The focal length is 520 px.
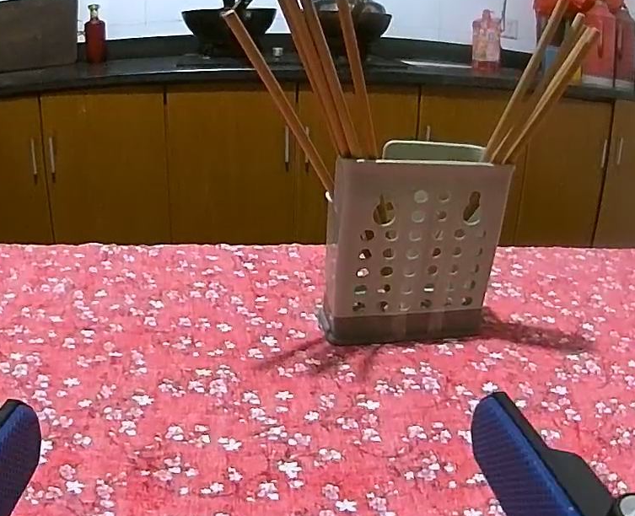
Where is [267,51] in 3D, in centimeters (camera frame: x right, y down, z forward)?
(-15.3, -68.0, 161.9)

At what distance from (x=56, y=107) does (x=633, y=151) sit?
6.639 feet

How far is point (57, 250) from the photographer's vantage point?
513 mm

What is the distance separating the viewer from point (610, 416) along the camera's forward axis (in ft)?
1.033

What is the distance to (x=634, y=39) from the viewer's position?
1779mm

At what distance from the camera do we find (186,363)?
0.356 meters

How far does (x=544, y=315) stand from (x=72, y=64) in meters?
1.774

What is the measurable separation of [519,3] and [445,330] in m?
2.128

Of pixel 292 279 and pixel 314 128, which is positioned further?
pixel 314 128

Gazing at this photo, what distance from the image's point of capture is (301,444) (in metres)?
0.291

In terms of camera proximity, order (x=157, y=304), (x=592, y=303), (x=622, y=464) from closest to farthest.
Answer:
(x=622, y=464)
(x=157, y=304)
(x=592, y=303)

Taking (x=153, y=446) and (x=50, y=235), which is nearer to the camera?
(x=153, y=446)

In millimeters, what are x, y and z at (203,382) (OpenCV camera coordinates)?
(-75, 84, 338)

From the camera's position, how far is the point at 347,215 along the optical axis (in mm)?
352

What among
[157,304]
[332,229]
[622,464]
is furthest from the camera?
[157,304]

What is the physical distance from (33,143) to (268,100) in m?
0.710

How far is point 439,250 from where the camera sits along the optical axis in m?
0.377

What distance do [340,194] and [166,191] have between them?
1.233m

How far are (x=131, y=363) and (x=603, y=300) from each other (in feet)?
1.476

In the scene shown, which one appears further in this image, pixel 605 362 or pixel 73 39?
pixel 73 39

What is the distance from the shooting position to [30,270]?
1.535ft

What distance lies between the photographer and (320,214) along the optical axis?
5.275 ft

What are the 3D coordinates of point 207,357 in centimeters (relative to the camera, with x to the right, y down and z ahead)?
(-7.9, 7.2, 36.5)
